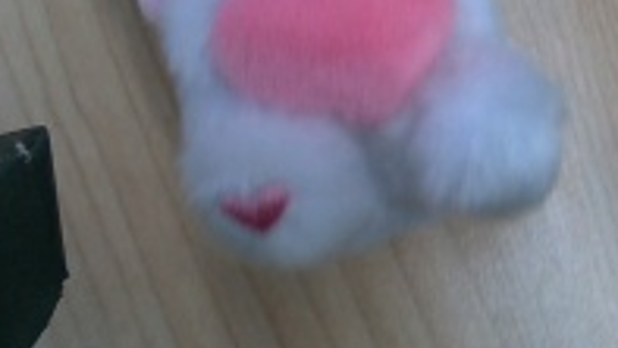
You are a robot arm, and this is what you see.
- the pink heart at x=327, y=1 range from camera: 8.1 cm
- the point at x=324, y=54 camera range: 8.1 cm
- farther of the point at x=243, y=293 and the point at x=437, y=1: the point at x=243, y=293
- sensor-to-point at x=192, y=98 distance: 9.1 cm
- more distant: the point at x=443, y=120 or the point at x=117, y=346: the point at x=117, y=346
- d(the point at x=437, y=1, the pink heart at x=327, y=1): 1.4 cm
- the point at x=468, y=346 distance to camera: 13.7 cm
